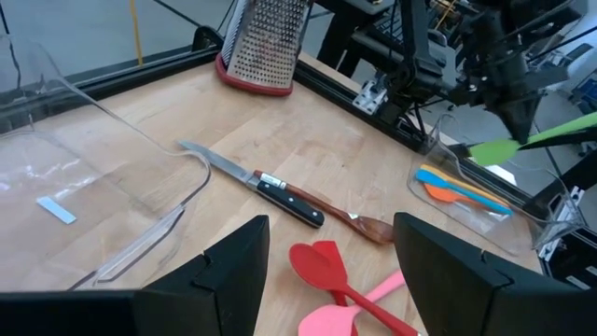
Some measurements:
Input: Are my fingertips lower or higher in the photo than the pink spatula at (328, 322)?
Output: Higher.
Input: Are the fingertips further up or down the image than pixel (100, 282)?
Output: Up.
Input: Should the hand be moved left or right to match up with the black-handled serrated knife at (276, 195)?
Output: Left.
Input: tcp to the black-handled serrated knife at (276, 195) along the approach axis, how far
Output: About 25.9 cm.
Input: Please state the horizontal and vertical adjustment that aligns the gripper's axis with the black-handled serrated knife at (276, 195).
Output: Left 4.3 cm; down 10.7 cm.
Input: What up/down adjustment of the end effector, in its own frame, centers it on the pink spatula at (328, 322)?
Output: Down 18.5 cm.
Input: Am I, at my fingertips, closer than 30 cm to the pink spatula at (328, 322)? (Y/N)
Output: Y.
